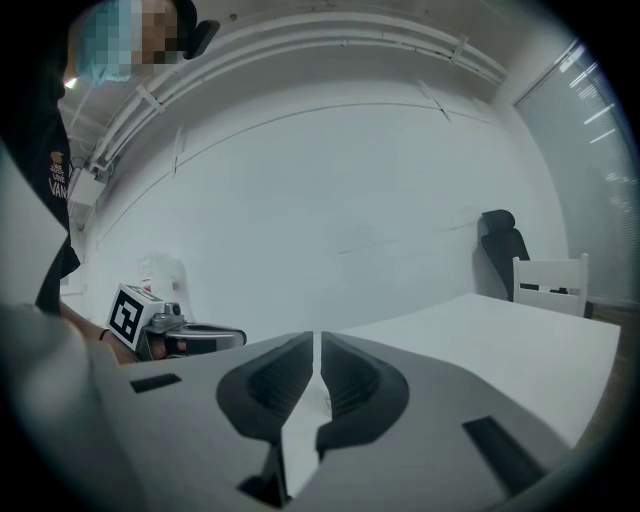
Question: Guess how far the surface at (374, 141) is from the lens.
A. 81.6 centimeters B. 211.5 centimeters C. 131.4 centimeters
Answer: A

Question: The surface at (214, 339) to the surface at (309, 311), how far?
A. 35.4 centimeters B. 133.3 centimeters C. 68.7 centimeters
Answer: C

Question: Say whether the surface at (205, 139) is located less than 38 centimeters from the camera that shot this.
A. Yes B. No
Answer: B

